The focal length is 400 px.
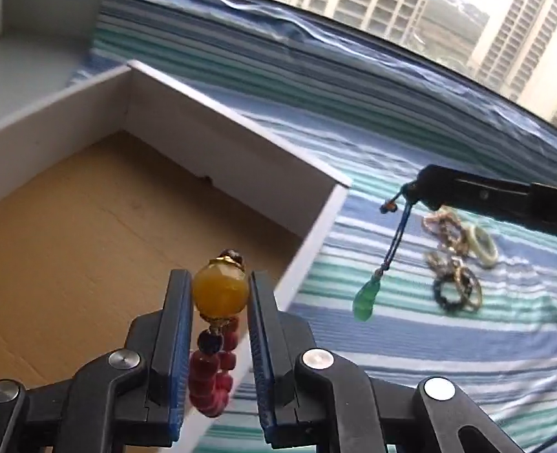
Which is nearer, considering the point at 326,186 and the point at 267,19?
the point at 326,186

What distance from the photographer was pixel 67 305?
31.9cm

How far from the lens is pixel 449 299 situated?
0.513 meters

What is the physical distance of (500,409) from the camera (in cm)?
41.4

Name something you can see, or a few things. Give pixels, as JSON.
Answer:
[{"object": "red bracelet", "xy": [212, 376]}, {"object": "striped bedspread", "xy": [433, 373]}]

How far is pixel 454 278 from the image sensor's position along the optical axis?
539 mm

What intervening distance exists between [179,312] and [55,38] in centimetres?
75.8

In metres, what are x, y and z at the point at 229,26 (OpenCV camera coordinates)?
(-0.078, -0.347, 0.630)

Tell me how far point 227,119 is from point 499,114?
68.5 centimetres

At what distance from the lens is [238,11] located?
2.113ft

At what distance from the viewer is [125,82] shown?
0.444 metres

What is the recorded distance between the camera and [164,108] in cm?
45.8

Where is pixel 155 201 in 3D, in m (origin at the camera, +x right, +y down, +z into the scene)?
(-0.141, -0.028, 0.442)

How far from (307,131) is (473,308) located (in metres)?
0.395

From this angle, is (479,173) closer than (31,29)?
No

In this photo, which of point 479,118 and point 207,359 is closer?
point 207,359

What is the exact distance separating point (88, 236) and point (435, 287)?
440mm

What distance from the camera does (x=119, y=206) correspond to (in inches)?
16.42
